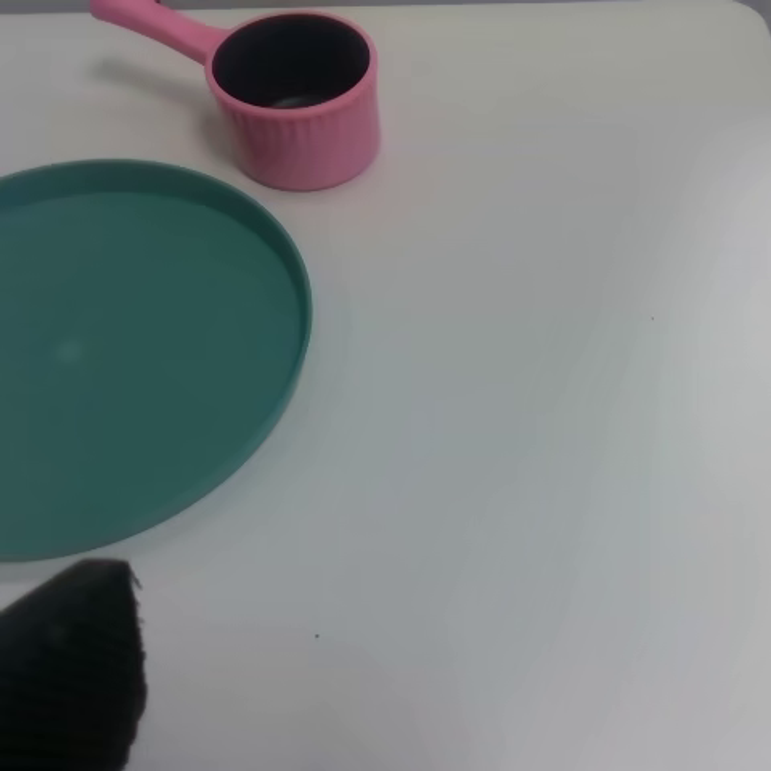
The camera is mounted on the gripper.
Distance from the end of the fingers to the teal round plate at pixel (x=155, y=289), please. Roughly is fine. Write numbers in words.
Four hundred twenty-five millimetres
